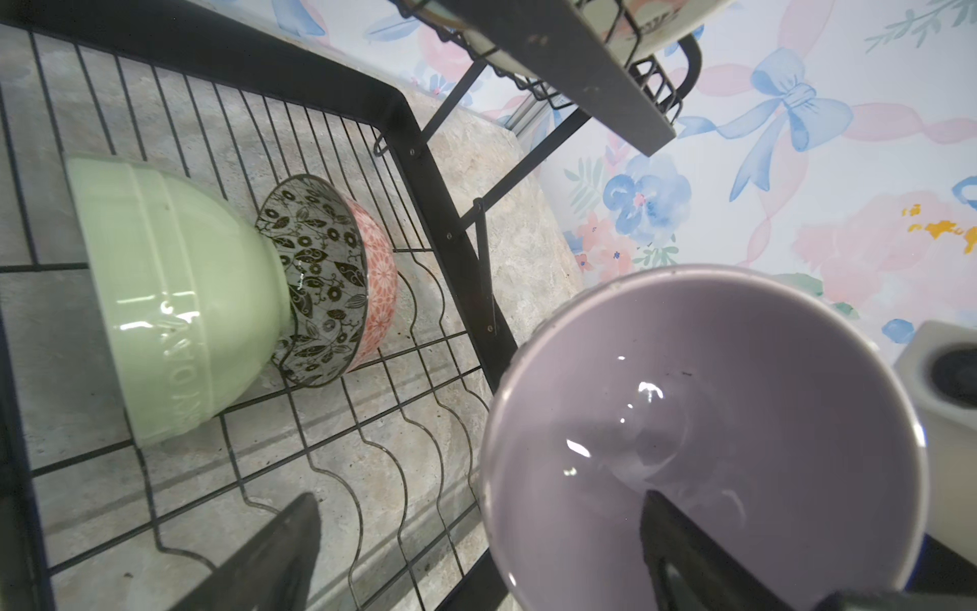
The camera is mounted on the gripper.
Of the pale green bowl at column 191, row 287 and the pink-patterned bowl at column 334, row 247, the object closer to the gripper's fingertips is the pale green bowl.
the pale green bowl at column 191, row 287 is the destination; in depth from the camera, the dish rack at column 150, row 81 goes closer
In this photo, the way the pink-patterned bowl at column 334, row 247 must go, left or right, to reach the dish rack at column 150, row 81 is left.
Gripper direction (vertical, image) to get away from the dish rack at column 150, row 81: down.
